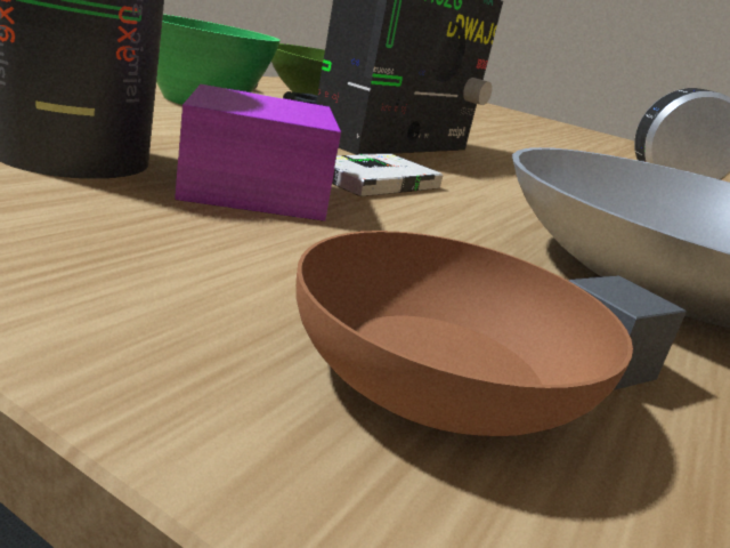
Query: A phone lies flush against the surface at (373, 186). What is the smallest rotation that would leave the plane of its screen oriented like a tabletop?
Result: 89°
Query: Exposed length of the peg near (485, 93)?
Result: 1.5 cm
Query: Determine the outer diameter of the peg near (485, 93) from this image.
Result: 1.8 cm
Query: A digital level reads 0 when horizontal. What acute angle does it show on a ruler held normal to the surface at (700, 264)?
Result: 29°
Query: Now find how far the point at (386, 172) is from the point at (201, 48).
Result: 18.0 cm
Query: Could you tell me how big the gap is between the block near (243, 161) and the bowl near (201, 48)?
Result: 13.7 cm
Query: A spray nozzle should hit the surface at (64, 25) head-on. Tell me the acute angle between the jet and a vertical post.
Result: 88°
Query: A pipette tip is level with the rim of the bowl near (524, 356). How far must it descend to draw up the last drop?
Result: 2.3 cm
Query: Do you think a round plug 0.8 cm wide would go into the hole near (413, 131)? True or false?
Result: True
